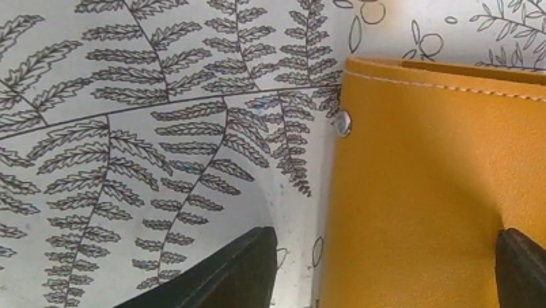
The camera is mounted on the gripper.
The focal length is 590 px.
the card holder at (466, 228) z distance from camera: 145mm
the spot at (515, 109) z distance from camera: 134mm
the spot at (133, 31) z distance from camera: 132mm
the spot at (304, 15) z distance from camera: 141mm
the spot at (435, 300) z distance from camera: 150mm
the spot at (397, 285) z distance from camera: 152mm
